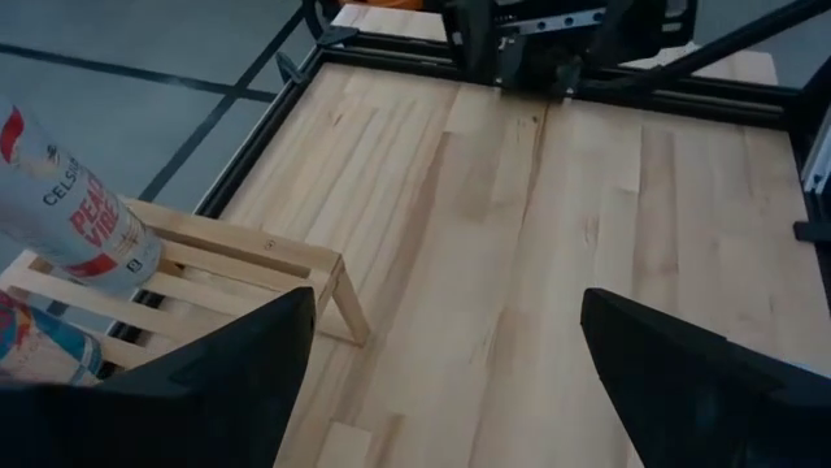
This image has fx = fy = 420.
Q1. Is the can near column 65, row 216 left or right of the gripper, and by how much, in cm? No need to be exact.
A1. Approximately 22 centimetres to the left.

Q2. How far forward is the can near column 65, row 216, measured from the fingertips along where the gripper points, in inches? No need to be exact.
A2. 5 inches or so.

